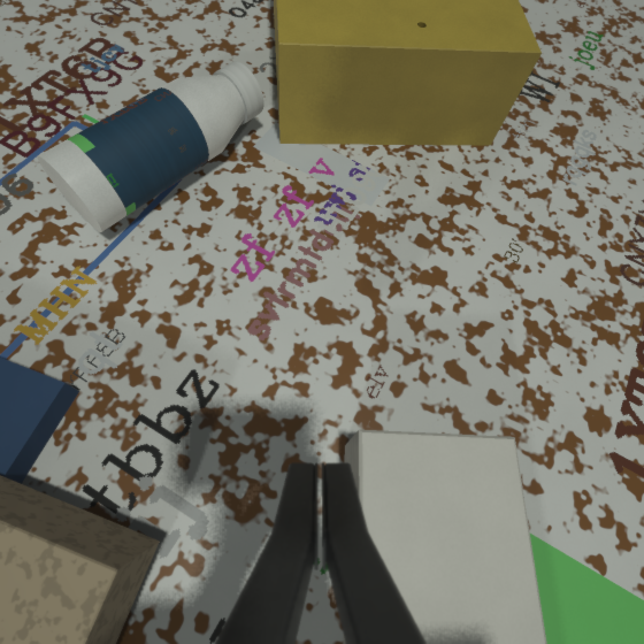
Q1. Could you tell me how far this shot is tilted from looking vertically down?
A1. about 25 degrees

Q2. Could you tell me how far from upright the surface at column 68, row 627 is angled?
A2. about 80 degrees

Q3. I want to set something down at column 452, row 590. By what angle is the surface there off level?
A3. about 0 degrees

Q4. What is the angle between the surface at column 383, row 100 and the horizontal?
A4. about 90 degrees

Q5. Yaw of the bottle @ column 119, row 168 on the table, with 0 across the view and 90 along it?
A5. about 47 degrees

